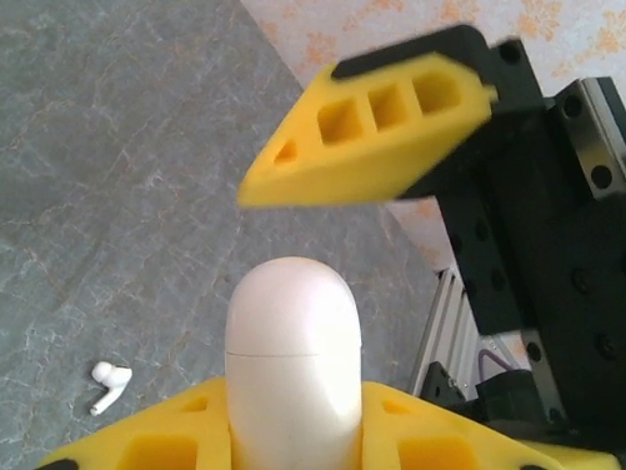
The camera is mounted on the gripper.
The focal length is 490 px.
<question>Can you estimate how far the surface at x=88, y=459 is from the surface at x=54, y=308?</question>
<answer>26.4 cm</answer>
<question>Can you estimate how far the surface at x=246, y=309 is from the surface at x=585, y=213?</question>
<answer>9.4 cm</answer>
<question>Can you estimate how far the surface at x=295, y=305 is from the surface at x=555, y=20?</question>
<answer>66.3 cm</answer>
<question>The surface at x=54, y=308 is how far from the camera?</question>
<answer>29.2 cm</answer>
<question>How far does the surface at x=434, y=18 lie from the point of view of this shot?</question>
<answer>64.3 cm</answer>
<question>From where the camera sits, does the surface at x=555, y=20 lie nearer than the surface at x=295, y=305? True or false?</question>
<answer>False</answer>
